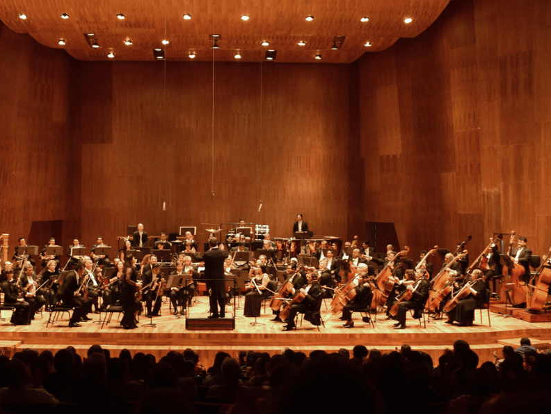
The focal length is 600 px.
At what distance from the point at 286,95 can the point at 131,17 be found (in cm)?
640

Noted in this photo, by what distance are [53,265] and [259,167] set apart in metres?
9.78

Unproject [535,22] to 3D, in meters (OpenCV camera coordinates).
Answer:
(5.09, -3.61, 12.17)

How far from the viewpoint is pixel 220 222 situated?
19286 mm

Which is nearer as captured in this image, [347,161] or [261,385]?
[261,385]

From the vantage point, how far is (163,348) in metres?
9.38

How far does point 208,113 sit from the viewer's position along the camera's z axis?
19047 millimetres

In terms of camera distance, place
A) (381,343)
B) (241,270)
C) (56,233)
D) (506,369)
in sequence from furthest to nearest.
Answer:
1. (56,233)
2. (241,270)
3. (381,343)
4. (506,369)

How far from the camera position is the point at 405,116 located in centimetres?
1675

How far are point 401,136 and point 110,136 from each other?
8.85 meters

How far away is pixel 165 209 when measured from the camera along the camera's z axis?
1866cm

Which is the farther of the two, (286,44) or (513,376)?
(286,44)

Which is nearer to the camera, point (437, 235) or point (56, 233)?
point (437, 235)

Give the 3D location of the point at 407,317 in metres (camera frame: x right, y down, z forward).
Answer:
(2.53, 2.13, 11.65)

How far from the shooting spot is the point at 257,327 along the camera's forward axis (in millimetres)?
10219

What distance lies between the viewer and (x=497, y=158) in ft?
43.0

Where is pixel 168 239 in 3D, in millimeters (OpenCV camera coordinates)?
(-3055, 928, 17001)

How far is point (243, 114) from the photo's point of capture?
1923 cm

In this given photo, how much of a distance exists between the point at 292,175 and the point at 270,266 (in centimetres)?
764

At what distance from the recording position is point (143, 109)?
18804 millimetres

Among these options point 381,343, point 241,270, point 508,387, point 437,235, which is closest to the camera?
point 508,387

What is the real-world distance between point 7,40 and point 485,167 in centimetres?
1210

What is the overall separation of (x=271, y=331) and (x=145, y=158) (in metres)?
10.5
